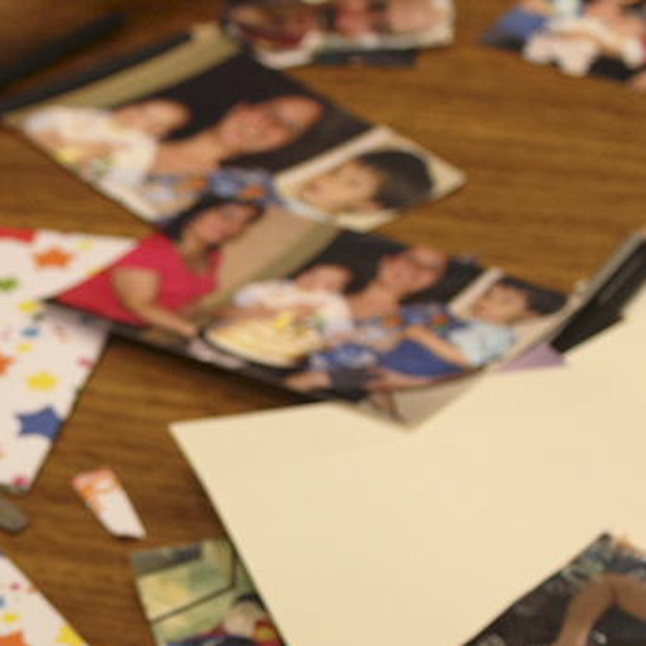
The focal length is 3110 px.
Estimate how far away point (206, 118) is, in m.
1.27
